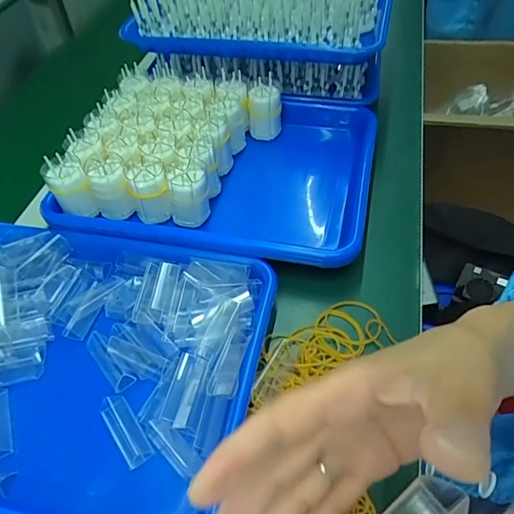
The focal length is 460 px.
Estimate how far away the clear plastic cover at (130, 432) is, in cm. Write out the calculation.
Edge pixels: (108, 396), (144, 463)
Physical span ≈ 5.7 cm
Span in the image = sqrt((144 - 108)^2 + (463 - 396)^2) = 76 px
Depth = focal length * physical span / span in the image = 460 * 5.7 / 76 = 34.5 cm
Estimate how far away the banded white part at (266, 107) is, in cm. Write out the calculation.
Edge pixels: (269, 72), (269, 141)
Physical span ≈ 8.2 cm
Span in the image = 141 - 72 = 69 px
Depth = focal length * physical span / span in the image = 460 * 8.2 / 69 = 54.7 cm
